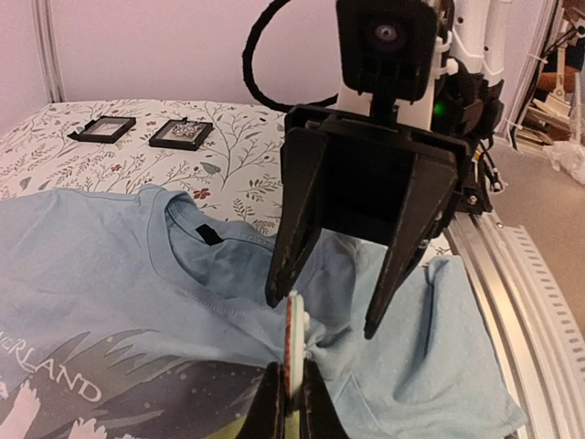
distance camera the spot at pixel column 506, row 308
Round it. -> ~23 cm
distance camera the spot at pixel column 105, row 182
Round it. -> ~31 cm
distance camera the spot at pixel column 198, row 183
Round it. -> ~33 cm
